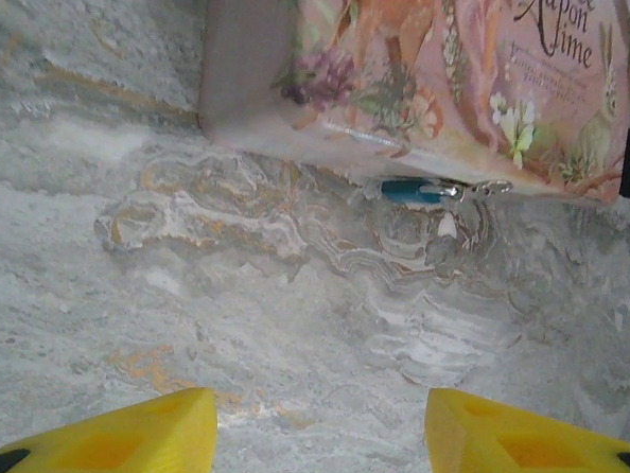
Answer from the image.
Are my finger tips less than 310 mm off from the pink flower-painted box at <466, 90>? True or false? True.
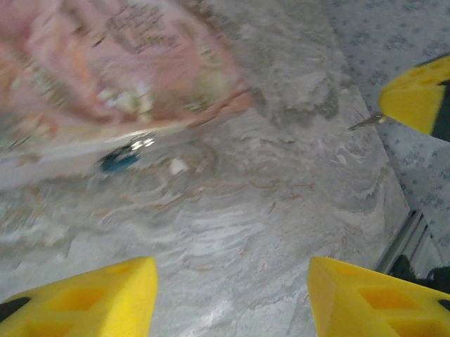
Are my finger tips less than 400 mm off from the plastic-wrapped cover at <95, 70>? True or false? True.
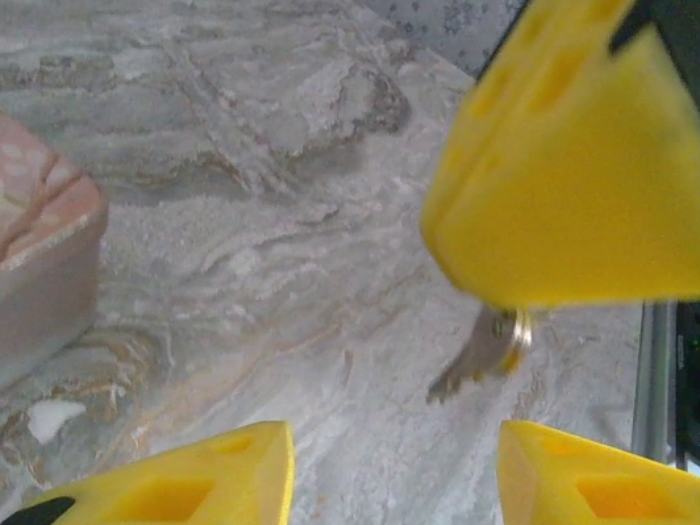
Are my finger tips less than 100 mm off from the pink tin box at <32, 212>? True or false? False.
